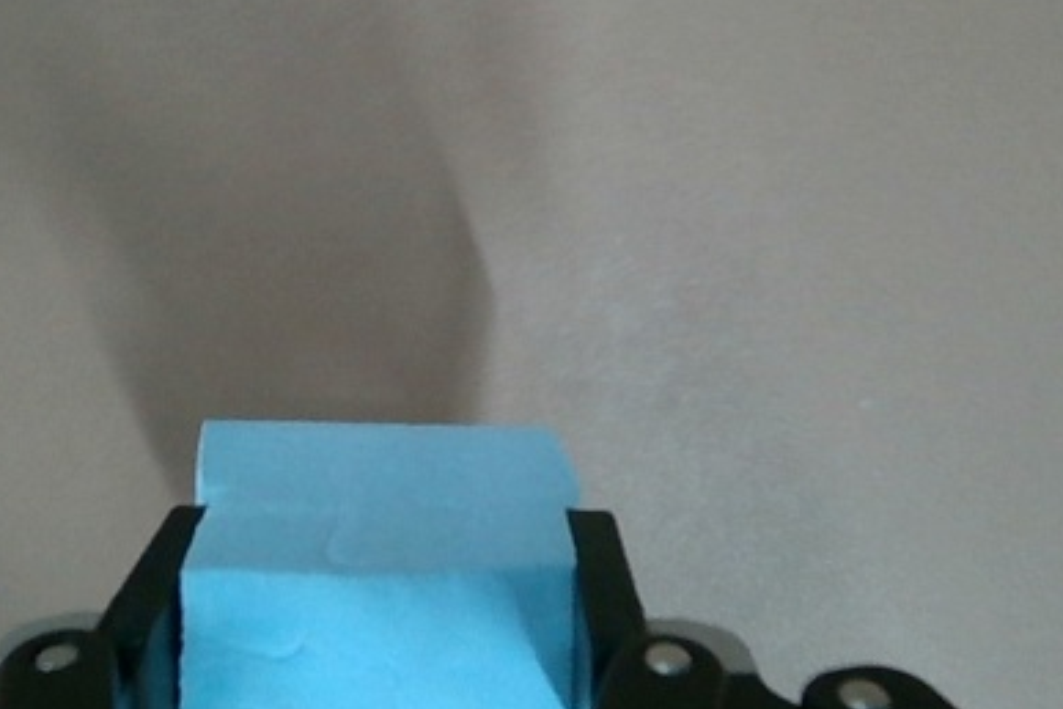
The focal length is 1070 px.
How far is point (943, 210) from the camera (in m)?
0.221
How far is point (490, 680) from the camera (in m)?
0.131
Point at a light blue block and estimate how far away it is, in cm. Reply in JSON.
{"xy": [377, 586], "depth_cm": 12.8}
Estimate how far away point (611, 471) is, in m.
0.232
